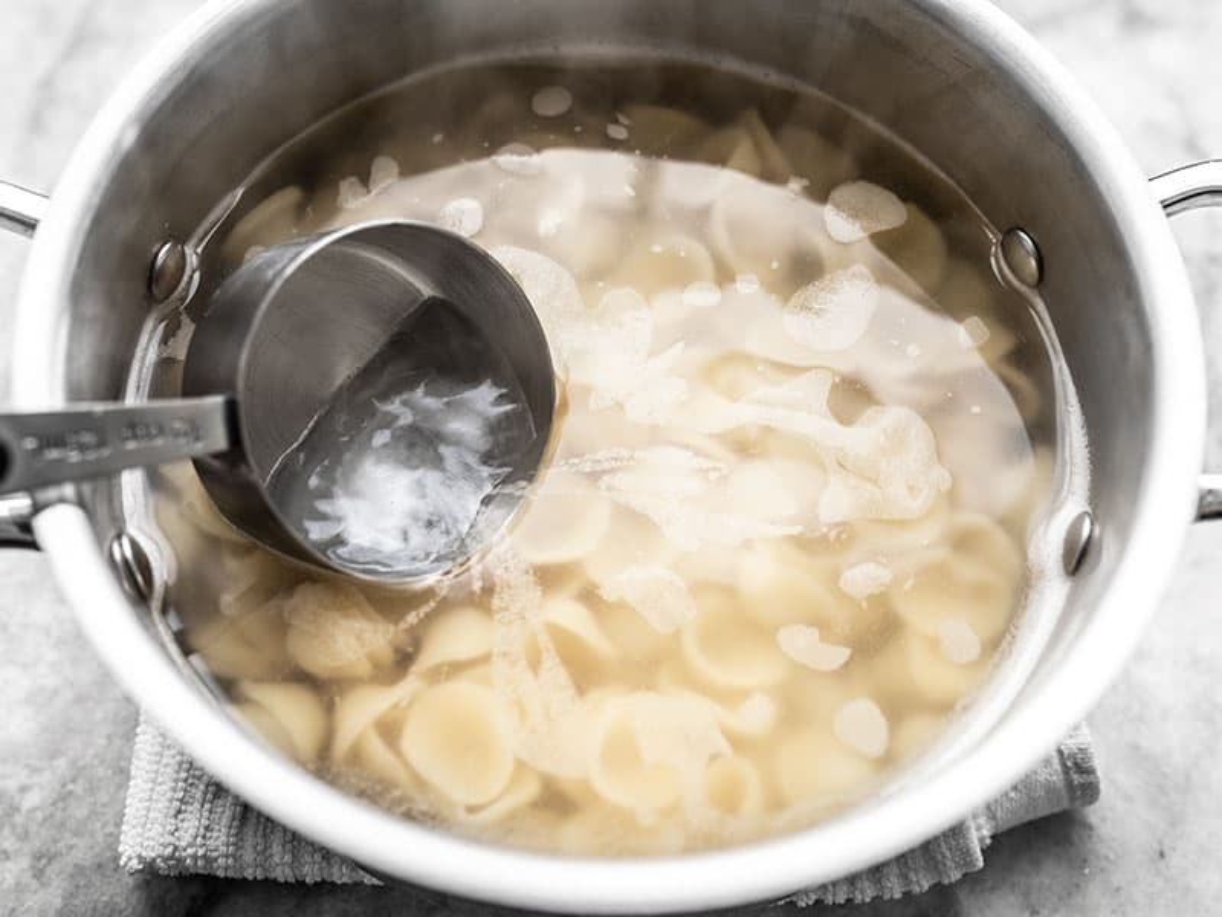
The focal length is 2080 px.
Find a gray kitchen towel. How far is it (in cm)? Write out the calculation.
Position in the image: (280, 855)
Edges: (127, 824), (1089, 801)
Span in pixels = √((1089 − 127)² + (824 − 801)²) = 962 px
True span ≈ 24.0 cm
Distance = focal length × true span / span in pixels = 2080 × 24.0 / 962 = 51.9 cm
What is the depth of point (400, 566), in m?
0.507
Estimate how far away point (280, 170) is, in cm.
55.5
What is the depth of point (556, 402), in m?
0.527
